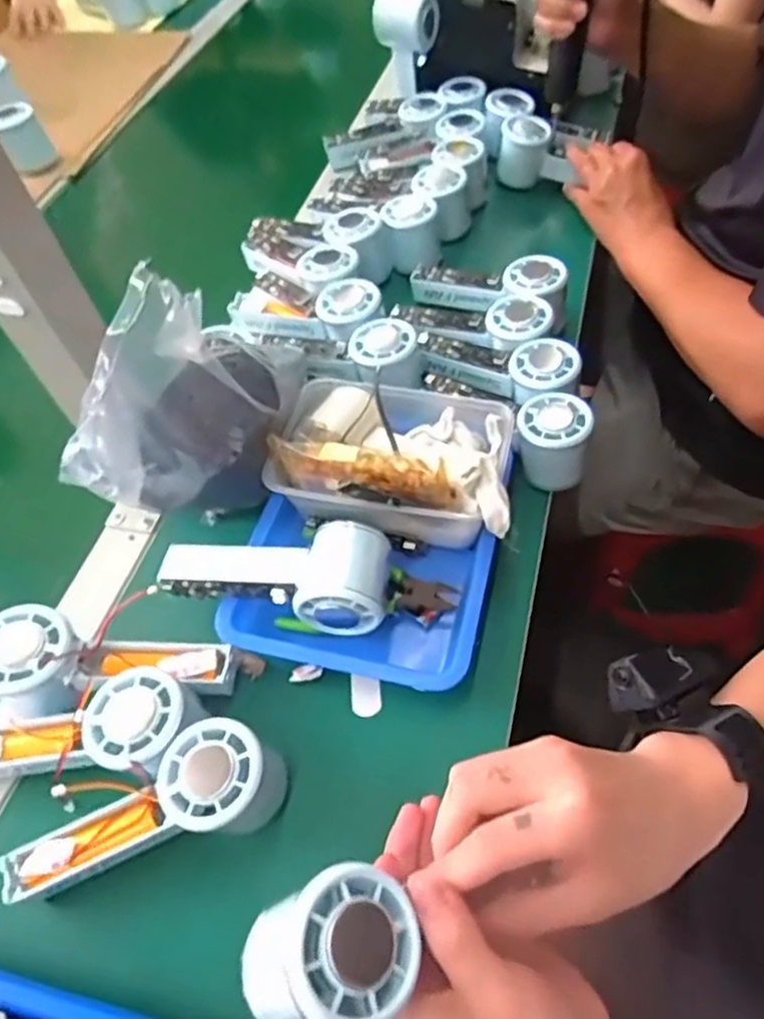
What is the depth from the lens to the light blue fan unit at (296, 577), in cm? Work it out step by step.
Opposite edges: (161, 562), (388, 584)
True size across the view ≈ 15.4 cm
Size in pixels = √((388 - 161)² + (584 - 562)²) = 228 px
Focal length ≈ 680 px
Depth = focal length × true size / size in pixels = 680 × 15.4 / 228 = 45.9 cm
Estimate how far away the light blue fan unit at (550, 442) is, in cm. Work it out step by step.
Opposite edges: (555, 392), (555, 493)
True size across the view ≈ 8.0 cm
Size in pixels = 493 - 392 = 101 px
Depth = focal length × true size / size in pixels = 680 × 8.0 / 101 = 53.9 cm
